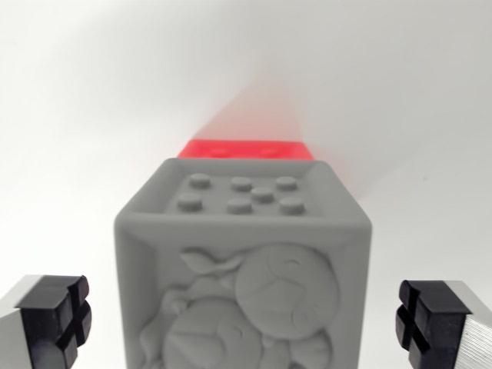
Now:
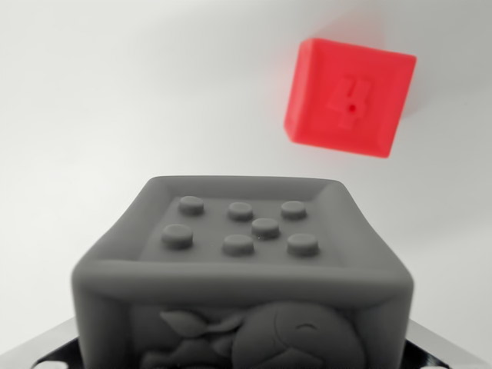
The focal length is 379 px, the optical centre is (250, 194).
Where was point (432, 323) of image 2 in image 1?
out of view
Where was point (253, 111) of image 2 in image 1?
hidden
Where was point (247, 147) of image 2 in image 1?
hidden
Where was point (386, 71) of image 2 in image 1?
hidden
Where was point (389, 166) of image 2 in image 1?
hidden
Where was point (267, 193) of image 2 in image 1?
moved
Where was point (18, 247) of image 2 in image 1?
out of view
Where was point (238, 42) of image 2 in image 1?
[107, 148]
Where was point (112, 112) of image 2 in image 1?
out of view
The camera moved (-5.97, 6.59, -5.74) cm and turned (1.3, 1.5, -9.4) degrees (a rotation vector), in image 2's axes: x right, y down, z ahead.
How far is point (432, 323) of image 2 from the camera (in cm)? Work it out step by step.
Same point in image 1: out of view, so can't triangulate
Depth by eye ≈ 29.1 cm
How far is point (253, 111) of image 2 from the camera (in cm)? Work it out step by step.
Same point in image 1: hidden, so can't triangulate
Depth by eye ≈ 25.0 cm
